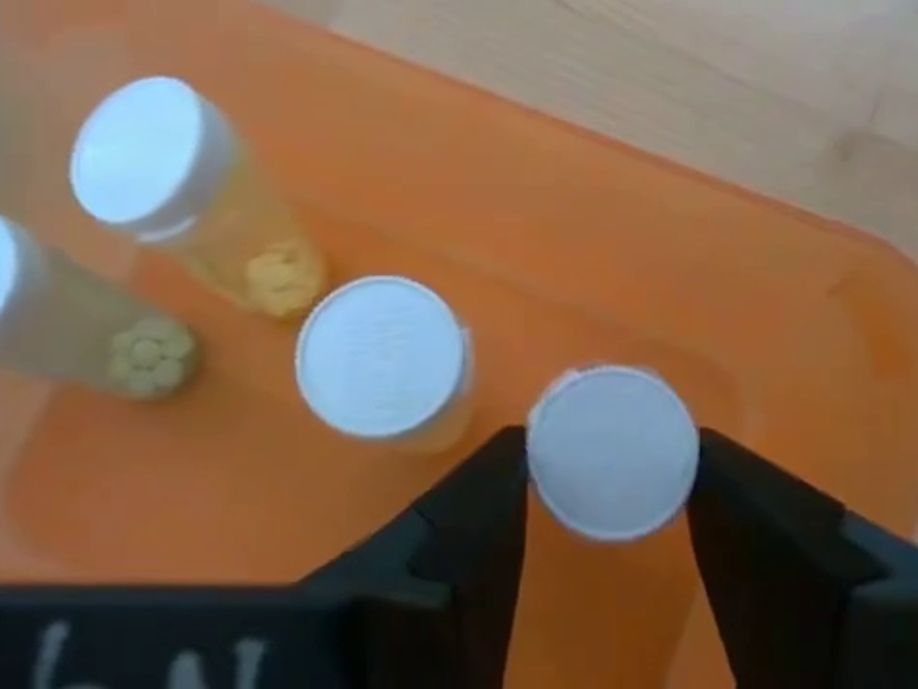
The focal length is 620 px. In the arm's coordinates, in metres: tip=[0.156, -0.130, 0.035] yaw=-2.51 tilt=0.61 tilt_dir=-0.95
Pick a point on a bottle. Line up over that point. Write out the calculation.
Bottle: pixel (611, 452)
Where the gripper would land: (610, 451)
Error right in the picture ≈ -0.002 m
Error up in the picture ≈ -0.001 m
Picture right, in the arm's axes = (cos(yaw), sin(yaw)) = (cos(-2.51), sin(-2.51)) = (-0.807, -0.590)
Picture up, in the arm's axes = (-sin(yaw), cos(yaw)) = (0.590, -0.807)
Move = error right * picture right + error up * picture up = -0.002 * (-0.807, -0.590) + (-0.001) * (0.590, -0.807) = (0.001, 0.002) m
New position = tip + move = (0.156, -0.130) + (0.001, 0.002) = (0.157, -0.128) m
Length of the move = sqrt(0.001^2 + 0.002^2) = 0.002 m
Lined up already (within 0.02 m)? 0.002 < 0.02, so yes
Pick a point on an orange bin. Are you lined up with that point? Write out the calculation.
Orange bin: pixel (746, 288)
Where the gripper would land: (610, 451)
Error right in the picture ≈ 0.041 m
Error up in the picture ≈ 0.046 m
Picture right, in the arm's axes = (cos(yaw), sin(yaw)) = (cos(-2.51), sin(-2.51)) = (-0.807, -0.590)
Picture up, in the arm's axes = (-sin(yaw), cos(yaw)) = (0.590, -0.807)
Move = error right * picture right + error up * picture up = 0.041 * (-0.807, -0.590) + 0.046 * (0.590, -0.807) = (-0.006, -0.061) m
New position = tip + move = (0.156, -0.130) + (-0.006, -0.061) = (0.150, -0.191) m
Length of the move = sqrt((-0.006)^2 + (-0.061)^2) = 0.061 m
Lined up (within 0.02 m)? 0.061 >= 0.02, so no
